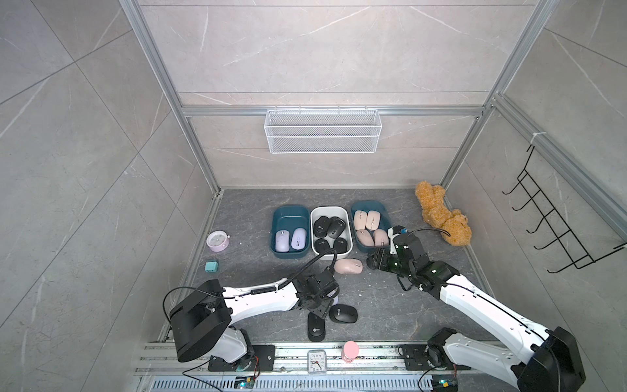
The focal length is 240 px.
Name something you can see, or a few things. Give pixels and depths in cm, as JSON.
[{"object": "pink mouse", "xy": [363, 236], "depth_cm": 100.4}, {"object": "white square desk clock", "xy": [317, 360], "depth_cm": 73.3}, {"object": "purple round alarm clock", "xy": [218, 241], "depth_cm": 100.4}, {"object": "small teal cube", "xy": [211, 266], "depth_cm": 93.3}, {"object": "pink cylinder cup", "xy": [350, 350], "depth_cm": 68.9}, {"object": "black wire hook rack", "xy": [581, 257], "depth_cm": 58.8}]
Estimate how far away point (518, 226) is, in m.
0.824
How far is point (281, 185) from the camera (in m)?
1.269
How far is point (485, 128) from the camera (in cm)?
97.6
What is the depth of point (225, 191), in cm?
122.8
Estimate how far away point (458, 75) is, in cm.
85.7
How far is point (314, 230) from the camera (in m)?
1.006
